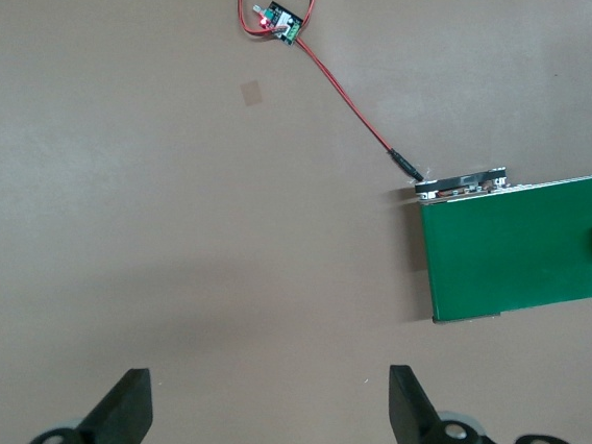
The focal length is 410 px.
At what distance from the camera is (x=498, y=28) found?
523mm

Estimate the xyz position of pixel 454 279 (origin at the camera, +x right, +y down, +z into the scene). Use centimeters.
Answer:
(19.6, 7.1, 49.6)

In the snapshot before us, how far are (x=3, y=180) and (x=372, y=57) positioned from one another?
0.536 m

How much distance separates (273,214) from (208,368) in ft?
0.812

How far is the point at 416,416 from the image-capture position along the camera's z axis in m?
0.115

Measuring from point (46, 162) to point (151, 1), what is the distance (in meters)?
0.261

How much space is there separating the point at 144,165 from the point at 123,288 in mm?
179

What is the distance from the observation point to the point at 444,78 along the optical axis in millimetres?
533

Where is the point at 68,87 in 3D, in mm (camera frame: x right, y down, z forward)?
(-309, -183, 546)

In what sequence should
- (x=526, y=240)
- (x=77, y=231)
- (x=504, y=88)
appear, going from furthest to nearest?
(x=77, y=231) > (x=504, y=88) > (x=526, y=240)

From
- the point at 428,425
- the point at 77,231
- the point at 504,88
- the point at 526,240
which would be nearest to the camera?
the point at 428,425

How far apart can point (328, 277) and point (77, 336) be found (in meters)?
0.378

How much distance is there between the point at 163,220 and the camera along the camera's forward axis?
1.856 feet

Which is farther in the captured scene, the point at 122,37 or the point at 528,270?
the point at 122,37

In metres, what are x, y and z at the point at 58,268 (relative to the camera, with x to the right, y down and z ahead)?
(-0.341, 0.067, 0.577)

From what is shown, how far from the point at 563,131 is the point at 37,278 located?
30.02 inches

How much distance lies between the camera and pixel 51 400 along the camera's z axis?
602mm

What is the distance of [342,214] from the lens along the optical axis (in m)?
0.559

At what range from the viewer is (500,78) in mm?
531

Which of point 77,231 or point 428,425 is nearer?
point 428,425

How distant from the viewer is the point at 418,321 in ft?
1.886

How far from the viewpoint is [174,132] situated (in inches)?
21.68

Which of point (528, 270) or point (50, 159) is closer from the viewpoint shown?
point (528, 270)
